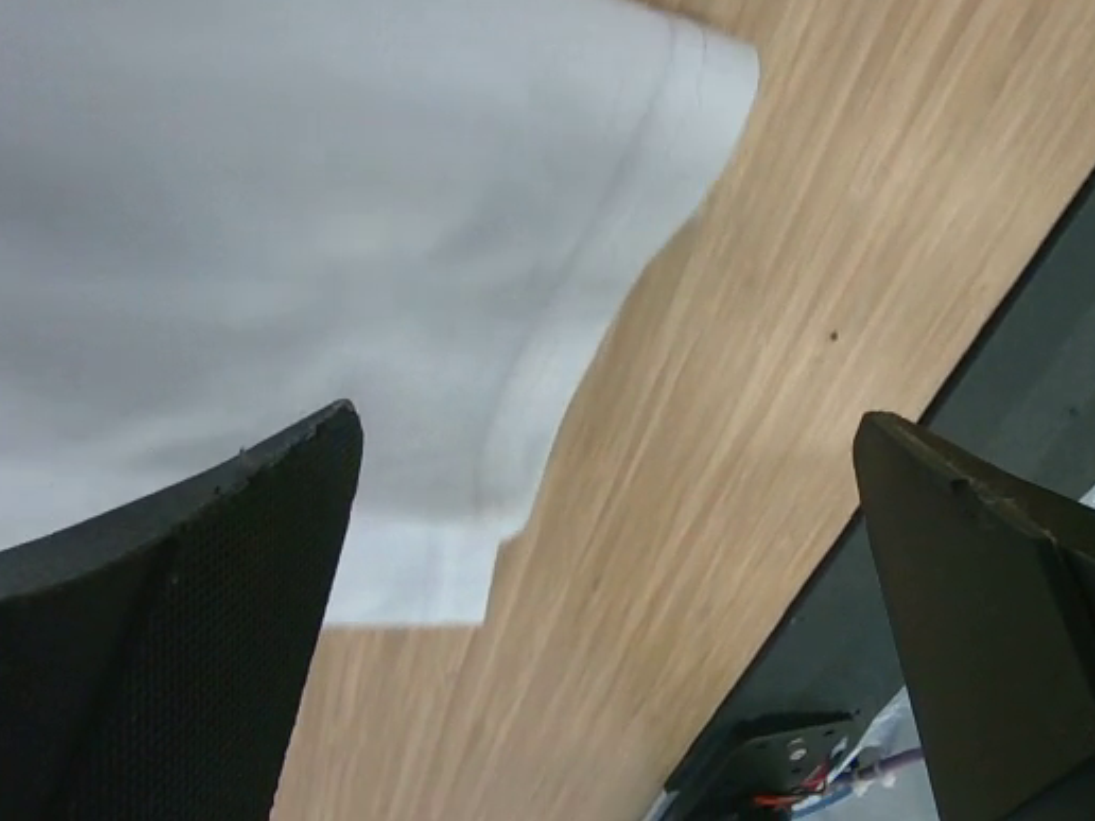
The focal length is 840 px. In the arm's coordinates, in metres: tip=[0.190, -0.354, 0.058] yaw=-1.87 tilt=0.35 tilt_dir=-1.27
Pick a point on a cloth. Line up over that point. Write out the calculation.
Cloth: at (298, 147)
Going straight down, the gripper lands at: (553, 275)
Gap right in the image ~ -0.045 m
Gap up in the image ~ 0.038 m
Image right, in the arm's axes = (cos(yaw), sin(yaw)) = (cos(-1.87), sin(-1.87)) = (-0.295, -0.956)
Image up, in the arm's axes = (-sin(yaw), cos(yaw)) = (0.956, -0.295)
Move = gap right * image right + gap up * image up = -0.045 * (-0.295, -0.956) + 0.038 * (0.956, -0.295) = (0.050, 0.032) m
Goal = tip + move = (0.190, -0.354) + (0.050, 0.032) = (0.240, -0.322) m
Length of the move = sqrt(0.050**2 + 0.032**2) = 0.059 m
Lined up before moving (within 0.02 m)? 0.059 >= 0.02, so no
